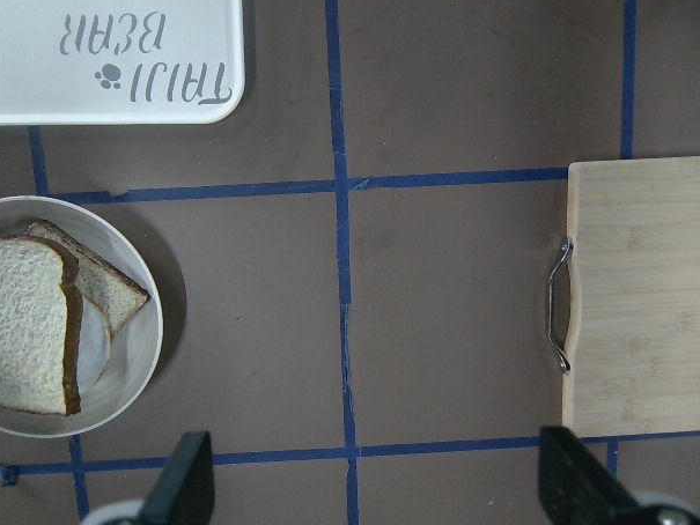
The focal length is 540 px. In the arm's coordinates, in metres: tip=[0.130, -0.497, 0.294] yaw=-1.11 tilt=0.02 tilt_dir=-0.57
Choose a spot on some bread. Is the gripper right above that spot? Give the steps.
Bread: pixel (20, 296)
Spot straight below the gripper: (340, 281)
Gap right in the image ≈ -0.251 m
Gap up in the image ≈ 0.000 m
Image right, in the arm's axes = (cos(yaw), sin(yaw)) = (cos(-1.11), sin(-1.11)) = (0.445, -0.896)
Image up, in the arm's axes = (-sin(yaw), cos(yaw)) = (0.896, 0.445)
Move = gap right × image right + gap up × image up = -0.251 × (0.445, -0.896) + 0.000 × (0.896, 0.445) = (-0.112, 0.225) m
New position = tip + move = (0.130, -0.497) + (-0.112, 0.225) = (0.018, -0.272) m
Length of the move = √((-0.112)² + 0.225²) = 0.251 m
Lined up (within 0.02 m)? 0.251 ≥ 0.02, so no
